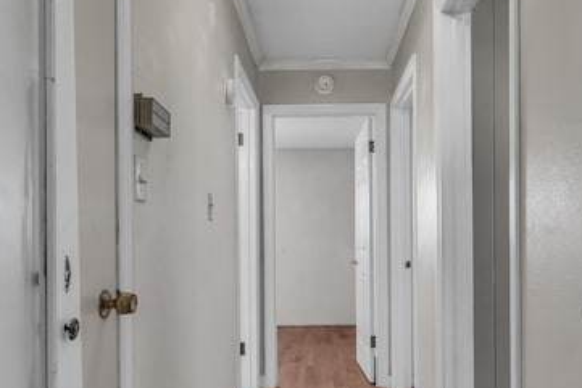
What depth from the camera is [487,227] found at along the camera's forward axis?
286 cm

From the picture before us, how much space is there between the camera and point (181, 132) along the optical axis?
2016 millimetres

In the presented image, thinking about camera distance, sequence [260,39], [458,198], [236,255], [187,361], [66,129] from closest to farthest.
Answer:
[66,129]
[187,361]
[458,198]
[236,255]
[260,39]

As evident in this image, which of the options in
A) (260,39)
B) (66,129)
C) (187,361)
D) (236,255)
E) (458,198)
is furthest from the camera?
(260,39)

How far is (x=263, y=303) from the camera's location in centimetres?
401

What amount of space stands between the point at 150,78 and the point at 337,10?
2.00 meters

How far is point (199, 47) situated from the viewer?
2319 mm

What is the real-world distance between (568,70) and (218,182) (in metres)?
1.85

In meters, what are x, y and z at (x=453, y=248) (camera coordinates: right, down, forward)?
(0.72, 0.24, 2.42)

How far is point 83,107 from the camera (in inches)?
47.3

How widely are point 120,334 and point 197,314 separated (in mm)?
831

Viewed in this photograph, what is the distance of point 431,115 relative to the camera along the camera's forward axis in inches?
107

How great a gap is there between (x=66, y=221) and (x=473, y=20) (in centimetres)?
255

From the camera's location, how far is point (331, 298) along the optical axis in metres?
7.00

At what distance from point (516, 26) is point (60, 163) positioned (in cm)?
120

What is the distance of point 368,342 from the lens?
4.28m

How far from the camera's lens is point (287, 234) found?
7.11 metres

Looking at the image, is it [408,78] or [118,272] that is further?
[408,78]

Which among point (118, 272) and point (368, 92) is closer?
point (118, 272)

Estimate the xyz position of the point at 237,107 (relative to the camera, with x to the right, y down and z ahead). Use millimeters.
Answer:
(-333, -545, 3628)

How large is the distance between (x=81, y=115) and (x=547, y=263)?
3.60ft

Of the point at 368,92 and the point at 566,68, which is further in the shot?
the point at 368,92

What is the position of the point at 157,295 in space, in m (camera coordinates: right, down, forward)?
(-0.40, 0.31, 1.67)
